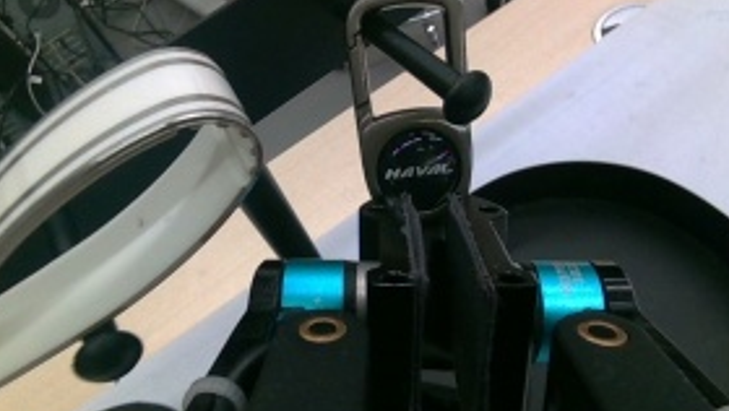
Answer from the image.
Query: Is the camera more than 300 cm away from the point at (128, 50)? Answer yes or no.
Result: no
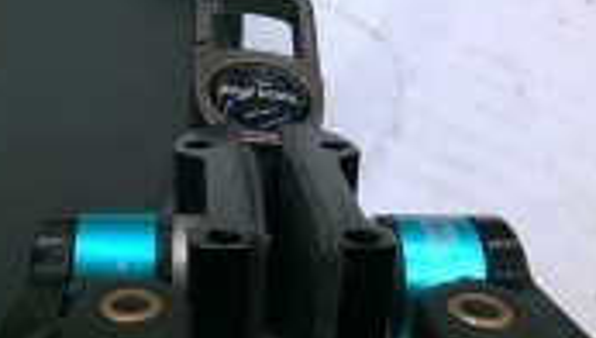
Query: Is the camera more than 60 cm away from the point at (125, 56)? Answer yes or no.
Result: no
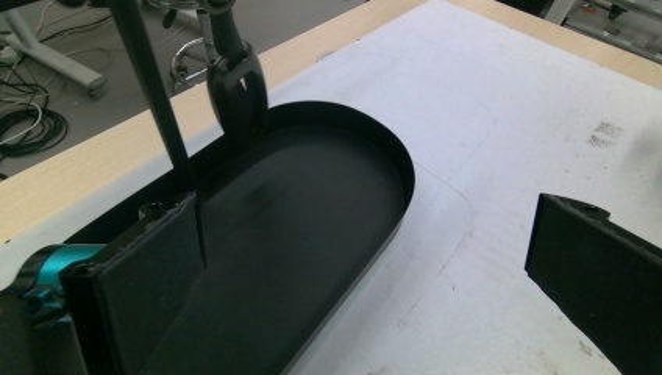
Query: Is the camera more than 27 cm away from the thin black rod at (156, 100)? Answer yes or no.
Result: no
